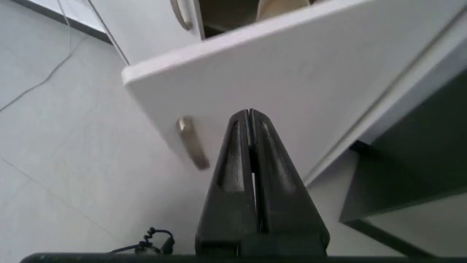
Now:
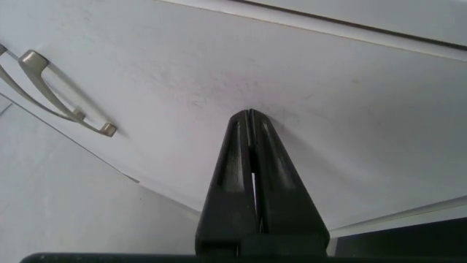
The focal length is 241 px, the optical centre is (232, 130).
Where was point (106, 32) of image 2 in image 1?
out of view
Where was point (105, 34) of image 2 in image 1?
out of view
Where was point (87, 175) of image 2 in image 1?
[130, 123]
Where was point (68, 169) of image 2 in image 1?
[114, 116]
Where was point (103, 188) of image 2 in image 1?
[144, 135]
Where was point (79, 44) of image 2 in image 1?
out of view
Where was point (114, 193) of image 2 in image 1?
[153, 140]
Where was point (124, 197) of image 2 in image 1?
[162, 144]
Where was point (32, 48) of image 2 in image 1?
out of view
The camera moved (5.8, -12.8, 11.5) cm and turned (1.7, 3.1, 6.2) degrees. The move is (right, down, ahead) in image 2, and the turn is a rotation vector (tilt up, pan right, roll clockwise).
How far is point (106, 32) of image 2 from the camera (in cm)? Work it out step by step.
In image 1: out of view, so can't triangulate
Depth ≈ 13.6 cm
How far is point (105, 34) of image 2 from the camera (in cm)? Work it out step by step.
In image 1: out of view, so can't triangulate
Depth ≈ 13.8 cm
